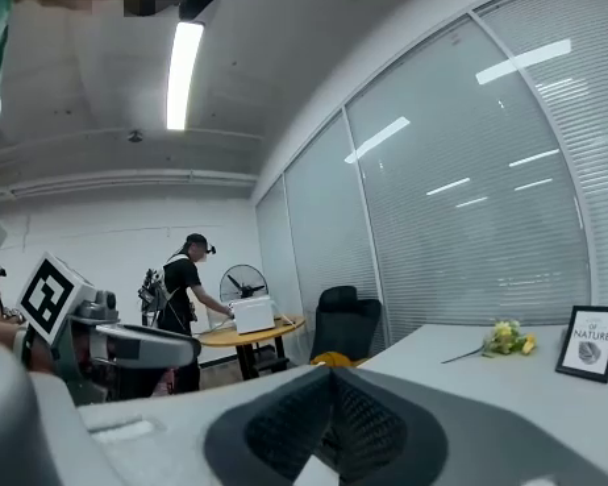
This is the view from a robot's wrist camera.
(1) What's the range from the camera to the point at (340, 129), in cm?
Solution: 154.3 centimetres
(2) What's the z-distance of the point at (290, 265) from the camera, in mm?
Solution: 2310 millimetres
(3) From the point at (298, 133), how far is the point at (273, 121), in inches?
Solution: 33.7 inches
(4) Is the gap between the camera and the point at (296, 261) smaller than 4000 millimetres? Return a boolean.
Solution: true
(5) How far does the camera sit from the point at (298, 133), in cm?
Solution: 211.4 centimetres
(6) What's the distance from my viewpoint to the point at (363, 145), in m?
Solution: 1.332 metres
